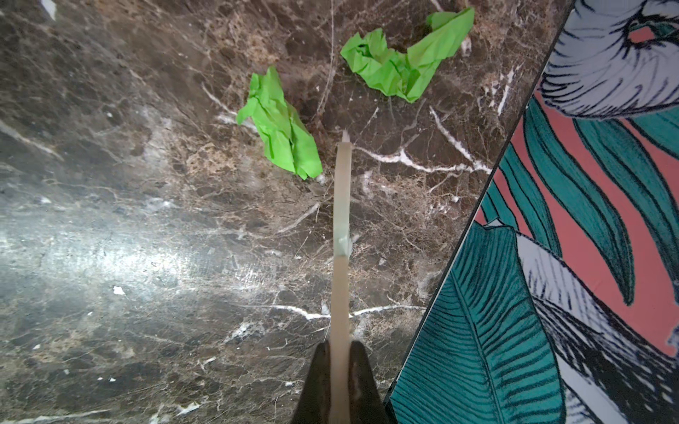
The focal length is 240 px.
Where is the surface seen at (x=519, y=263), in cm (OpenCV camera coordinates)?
(22.7, 5.0, 29.6)

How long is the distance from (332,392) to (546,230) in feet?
1.056

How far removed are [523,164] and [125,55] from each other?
0.408 metres

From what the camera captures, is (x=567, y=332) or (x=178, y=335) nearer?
(x=178, y=335)

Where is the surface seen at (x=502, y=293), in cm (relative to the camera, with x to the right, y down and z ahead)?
(21.3, 8.8, 30.6)

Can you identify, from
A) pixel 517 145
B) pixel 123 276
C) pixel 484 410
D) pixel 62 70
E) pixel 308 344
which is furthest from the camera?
pixel 517 145

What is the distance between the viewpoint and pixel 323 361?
0.082m

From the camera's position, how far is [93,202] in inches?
5.94

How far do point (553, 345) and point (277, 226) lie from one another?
12.17 inches

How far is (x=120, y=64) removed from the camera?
135 mm

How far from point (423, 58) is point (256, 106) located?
0.123 m

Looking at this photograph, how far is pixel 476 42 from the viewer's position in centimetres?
21.1

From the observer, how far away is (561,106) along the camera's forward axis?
0.290 meters

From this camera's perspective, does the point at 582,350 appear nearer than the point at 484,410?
Yes

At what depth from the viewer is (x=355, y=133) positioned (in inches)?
7.83

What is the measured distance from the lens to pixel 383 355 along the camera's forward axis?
1.020 ft

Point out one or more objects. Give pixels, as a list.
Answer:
- brush (340, 205)

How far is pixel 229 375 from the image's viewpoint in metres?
0.233
